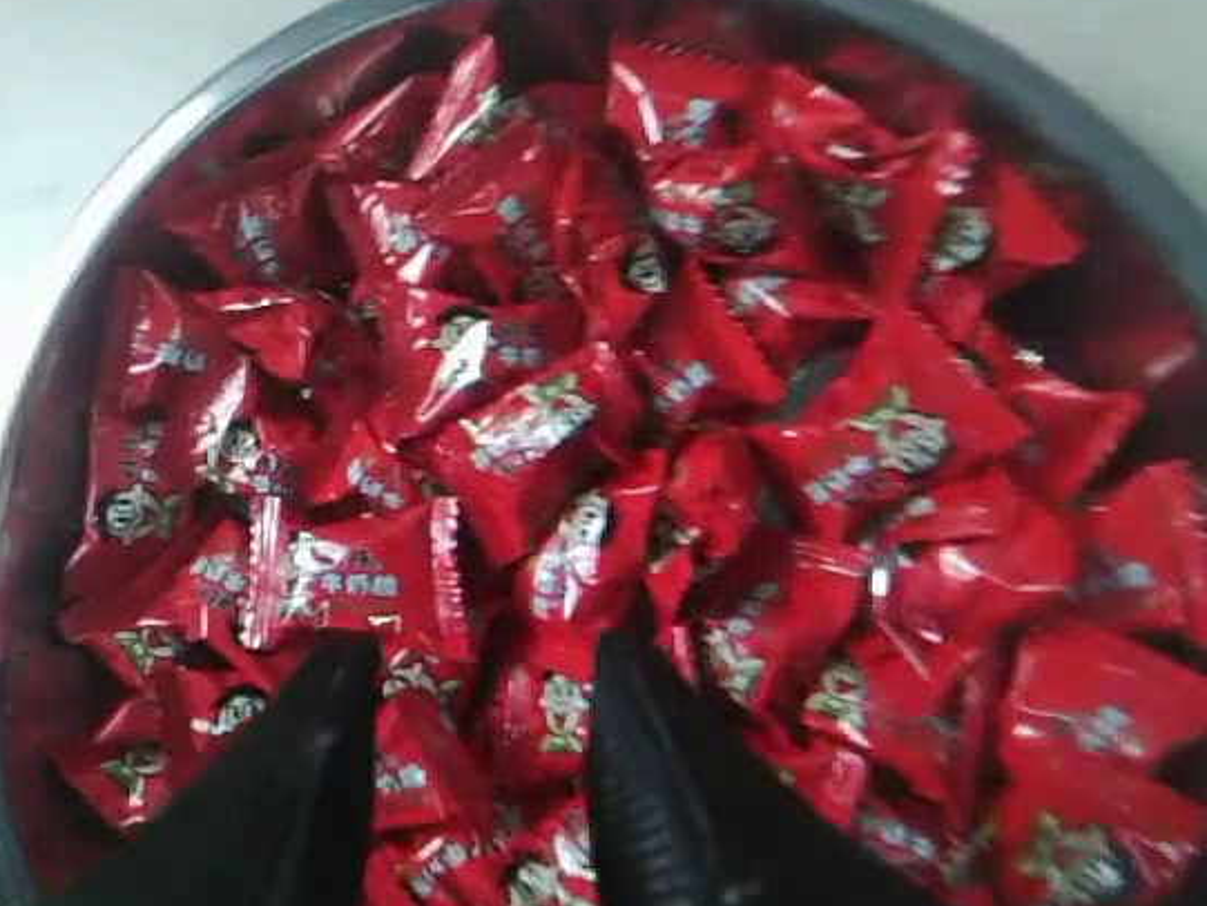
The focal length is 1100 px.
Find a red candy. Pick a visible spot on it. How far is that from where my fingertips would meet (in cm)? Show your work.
Where the fingertips would meet: pixel (484, 712), depth ~ 12.0 cm
Red candy: pixel (906, 420), depth ~ 18.8 cm
Ahead = object depth - fingertip depth = 18.8 - 12.0 = 6.8 cm
Right of the fingertips ~ 7.2 cm
Down from the fingertips ~ -3.2 cm
Total distance = sqrt(ahead**2 + right**2 + down**2) = sqrt(6.8**2 + 7.2**2 + (-3.2)**2) = 10.4 cm
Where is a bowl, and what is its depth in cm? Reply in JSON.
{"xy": [1121, 320], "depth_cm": 18.1}
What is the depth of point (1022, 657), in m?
0.18
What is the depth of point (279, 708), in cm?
9.7
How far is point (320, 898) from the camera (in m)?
0.09
